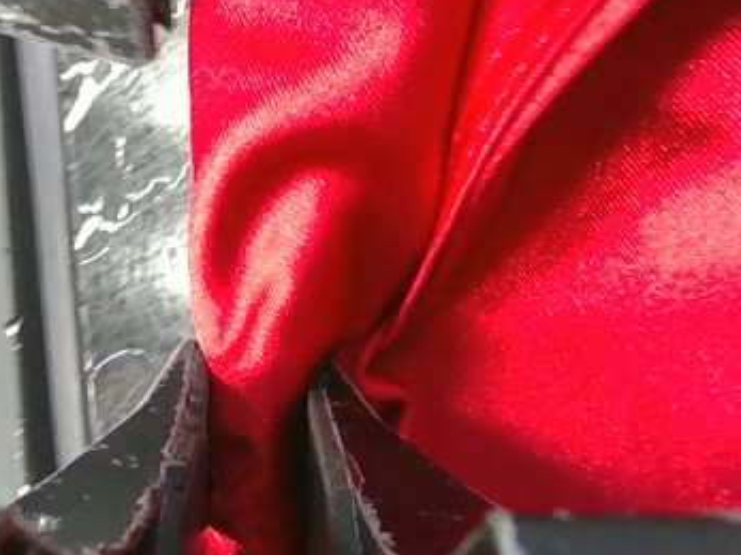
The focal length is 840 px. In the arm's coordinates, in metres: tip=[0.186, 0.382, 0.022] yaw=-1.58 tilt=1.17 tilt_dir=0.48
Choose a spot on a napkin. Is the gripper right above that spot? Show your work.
Napkin: at (253, 440)
Going straight down, the gripper lands at: (319, 362)
Error right in the picture ≈ 0.017 m (measured in the arm's xy plane; from this camera angle, the point appears left of the landing spot)
Error up in the picture ≈ -0.010 m
Picture right, in the arm's axes = (cos(yaw), sin(yaw)) = (cos(-1.58), sin(-1.58)) = (-0.009, -1.000)
Picture up, in the arm's axes = (-sin(yaw), cos(yaw)) = (1.000, -0.009)
Move = error right * picture right + error up * picture up = 0.017 * (-0.009, -1.000) + (-0.010) * (1.000, -0.009) = (-0.010, -0.017) m
New position = tip + move = (0.186, 0.382) + (-0.010, -0.017) = (0.176, 0.365) m
Length of the move = sqrt((-0.010)^2 + (-0.017)^2) = 0.01972 m
Lined up (within 0.02 m)? 0.01972 < 0.02, so yes
